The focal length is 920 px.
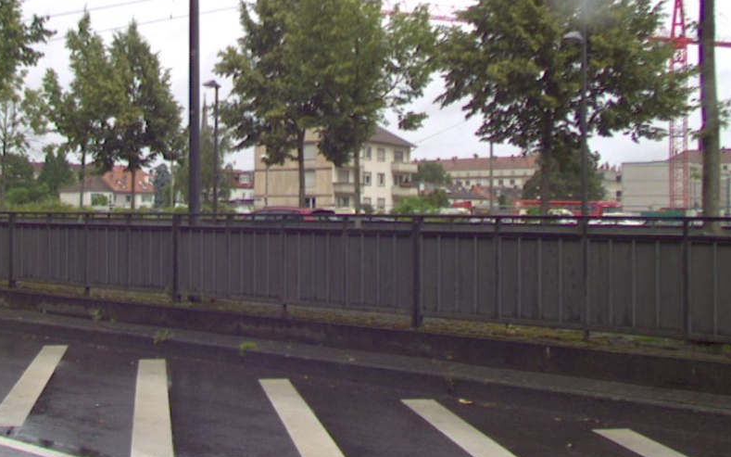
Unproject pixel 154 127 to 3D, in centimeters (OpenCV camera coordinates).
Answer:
(-971, -450, 4157)

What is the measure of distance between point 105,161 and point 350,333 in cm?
3669

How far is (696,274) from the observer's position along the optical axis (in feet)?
23.3

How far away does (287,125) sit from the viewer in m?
36.3

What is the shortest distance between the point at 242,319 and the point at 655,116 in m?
25.3

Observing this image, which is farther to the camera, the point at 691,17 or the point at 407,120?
the point at 407,120

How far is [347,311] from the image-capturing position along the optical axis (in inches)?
336

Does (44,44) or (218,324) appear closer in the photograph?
(218,324)

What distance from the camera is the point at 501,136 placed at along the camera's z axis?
105 feet

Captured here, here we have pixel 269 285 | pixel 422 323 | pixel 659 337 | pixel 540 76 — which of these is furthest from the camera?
pixel 540 76

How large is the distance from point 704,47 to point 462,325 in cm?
274

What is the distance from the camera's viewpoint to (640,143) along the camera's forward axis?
31.3m

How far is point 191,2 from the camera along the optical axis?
31.6 feet

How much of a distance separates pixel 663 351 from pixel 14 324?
22.2 feet

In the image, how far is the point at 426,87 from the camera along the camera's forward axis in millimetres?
21463

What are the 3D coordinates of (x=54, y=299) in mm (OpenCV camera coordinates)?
(-3691, 842, 10624)

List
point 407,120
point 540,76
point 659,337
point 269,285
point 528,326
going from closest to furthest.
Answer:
point 659,337
point 528,326
point 269,285
point 407,120
point 540,76

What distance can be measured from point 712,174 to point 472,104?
2566cm

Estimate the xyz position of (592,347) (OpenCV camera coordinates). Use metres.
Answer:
(1.66, 0.86, 7.50)

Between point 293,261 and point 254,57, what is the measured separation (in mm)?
28906

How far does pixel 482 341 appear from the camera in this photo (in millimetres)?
7917

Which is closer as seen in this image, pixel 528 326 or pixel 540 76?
pixel 528 326

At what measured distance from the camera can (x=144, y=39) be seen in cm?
4193
